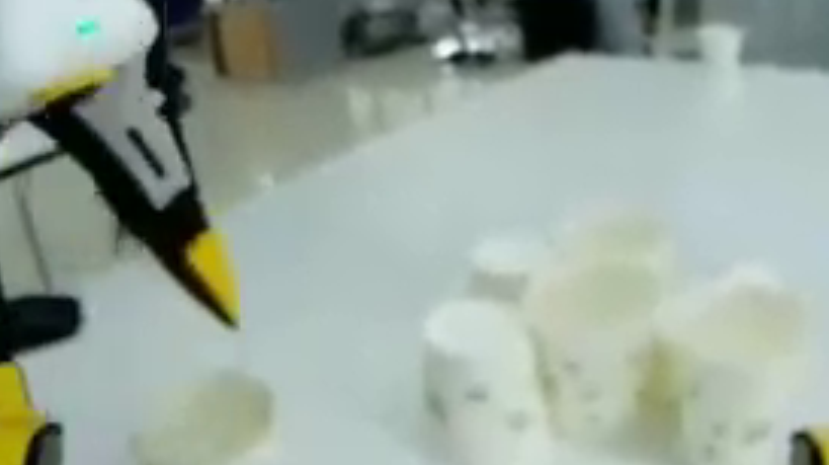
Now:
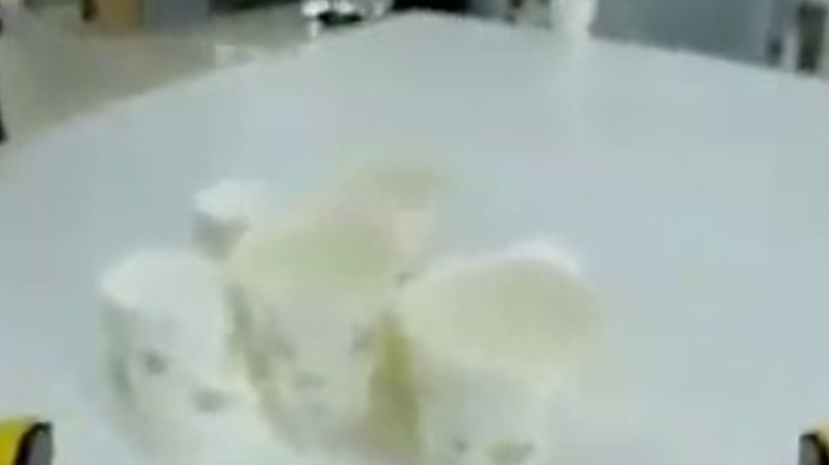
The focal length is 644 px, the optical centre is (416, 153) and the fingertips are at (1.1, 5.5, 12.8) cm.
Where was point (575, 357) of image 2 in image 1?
[800, 354]
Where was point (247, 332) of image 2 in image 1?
[544, 363]
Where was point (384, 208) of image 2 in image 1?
[635, 254]
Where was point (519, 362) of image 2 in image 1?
[764, 362]
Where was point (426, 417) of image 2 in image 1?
[687, 414]
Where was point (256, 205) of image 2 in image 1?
[525, 257]
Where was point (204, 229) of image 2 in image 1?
[483, 280]
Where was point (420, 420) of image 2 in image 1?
[683, 417]
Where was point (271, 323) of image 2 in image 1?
[561, 354]
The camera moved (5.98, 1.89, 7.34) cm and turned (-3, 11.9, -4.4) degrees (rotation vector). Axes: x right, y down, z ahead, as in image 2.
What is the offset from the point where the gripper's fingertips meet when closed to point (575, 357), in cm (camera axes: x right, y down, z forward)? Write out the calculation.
Match in image 1: (800, 354)
Lens distortion: too large to triangulate
Depth by eye ≈ 21.2 cm
Right of the camera ≈ 5.5 cm
Down from the camera ≈ 7.1 cm
From the fingertips = (right, down, depth) - fingertips = (5.5, 7.1, 21.2) - (1.1, 5.5, 12.8) = (4.4, 1.6, 8.4) cm
Would closing now pinch that exact spot? no
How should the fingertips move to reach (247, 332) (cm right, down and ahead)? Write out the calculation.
Match in image 1: (544, 363)
Lens distortion: too large to triangulate
Depth by eye ≈ 24.4 cm
Right of the camera ≈ -6.8 cm
Down from the camera ≈ 7.2 cm
From the fingertips = (right, down, depth) - fingertips = (-6.8, 7.2, 24.4) - (1.1, 5.5, 12.8) = (-7.9, 1.7, 11.6) cm
Would closing now pinch that exact spot? no
